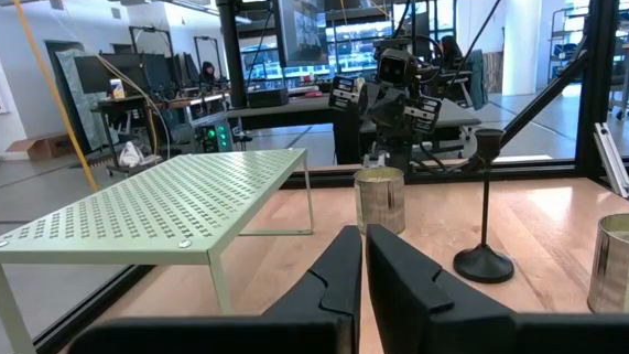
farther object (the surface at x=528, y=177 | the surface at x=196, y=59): The surface at x=196, y=59.
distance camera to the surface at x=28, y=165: 4.90 m.
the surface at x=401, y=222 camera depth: 0.55 m.
